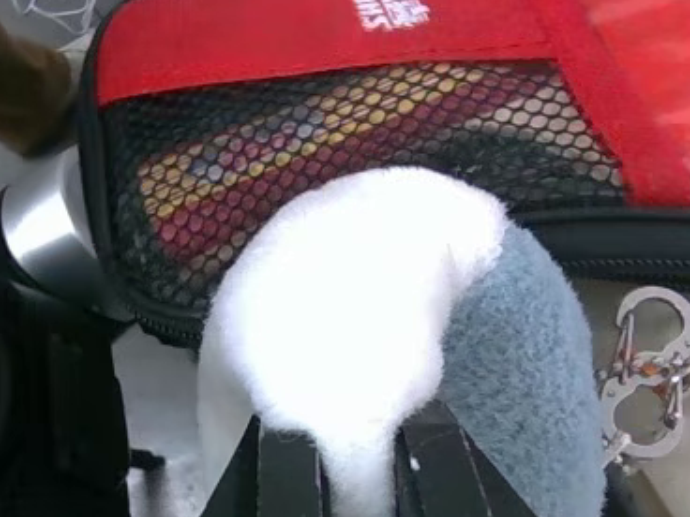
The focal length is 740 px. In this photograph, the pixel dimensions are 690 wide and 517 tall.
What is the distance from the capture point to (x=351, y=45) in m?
0.206

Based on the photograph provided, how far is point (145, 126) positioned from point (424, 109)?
0.076m

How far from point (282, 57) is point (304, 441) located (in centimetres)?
15.0

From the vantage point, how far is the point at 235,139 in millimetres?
197

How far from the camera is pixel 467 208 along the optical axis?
0.112 meters

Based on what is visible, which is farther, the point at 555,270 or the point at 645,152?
the point at 645,152

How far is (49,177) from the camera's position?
0.330m

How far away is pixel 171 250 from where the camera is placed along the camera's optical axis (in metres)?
0.185

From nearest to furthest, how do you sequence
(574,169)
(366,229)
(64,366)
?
(366,229), (574,169), (64,366)

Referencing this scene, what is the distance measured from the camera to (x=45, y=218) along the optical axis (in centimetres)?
32.1

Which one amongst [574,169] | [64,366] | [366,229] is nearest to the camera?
[366,229]

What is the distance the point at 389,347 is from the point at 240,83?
0.136 meters

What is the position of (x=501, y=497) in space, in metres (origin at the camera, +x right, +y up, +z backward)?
(0.015, -0.024, -0.073)

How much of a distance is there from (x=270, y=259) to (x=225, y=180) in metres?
0.097

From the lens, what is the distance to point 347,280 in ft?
0.306

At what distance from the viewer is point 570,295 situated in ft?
0.394

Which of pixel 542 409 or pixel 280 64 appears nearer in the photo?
pixel 542 409

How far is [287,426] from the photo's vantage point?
7.9 cm

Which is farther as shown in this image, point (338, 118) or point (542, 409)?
point (338, 118)

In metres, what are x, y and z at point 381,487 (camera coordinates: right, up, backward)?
(0.004, -0.024, -0.077)

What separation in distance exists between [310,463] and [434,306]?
31mm

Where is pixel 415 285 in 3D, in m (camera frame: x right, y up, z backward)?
(0.009, -0.004, -0.096)

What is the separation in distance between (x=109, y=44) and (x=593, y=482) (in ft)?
0.612
